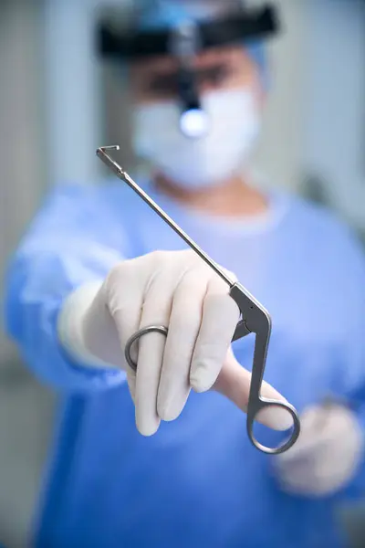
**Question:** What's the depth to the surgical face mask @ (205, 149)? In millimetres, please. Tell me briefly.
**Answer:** The camera sees the surgical face mask @ (205, 149) at a depth of 963 millimetres.

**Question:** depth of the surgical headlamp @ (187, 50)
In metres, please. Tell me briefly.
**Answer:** The depth of the surgical headlamp @ (187, 50) is 0.944 metres.

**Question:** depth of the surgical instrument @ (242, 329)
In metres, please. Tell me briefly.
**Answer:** Relative to the camera, the surgical instrument @ (242, 329) sits at a depth of 0.583 metres.

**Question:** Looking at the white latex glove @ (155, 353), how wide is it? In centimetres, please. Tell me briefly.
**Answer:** Side to side, the width of the white latex glove @ (155, 353) is about 10.6 centimetres.

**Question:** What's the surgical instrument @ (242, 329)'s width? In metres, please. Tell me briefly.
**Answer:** The span of the surgical instrument @ (242, 329) from edge to edge is 0.082 metres.

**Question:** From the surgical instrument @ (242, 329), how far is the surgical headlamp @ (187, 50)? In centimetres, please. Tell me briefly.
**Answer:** The surgical instrument @ (242, 329) and the surgical headlamp @ (187, 50) sit about 43.9 centimetres from each other.

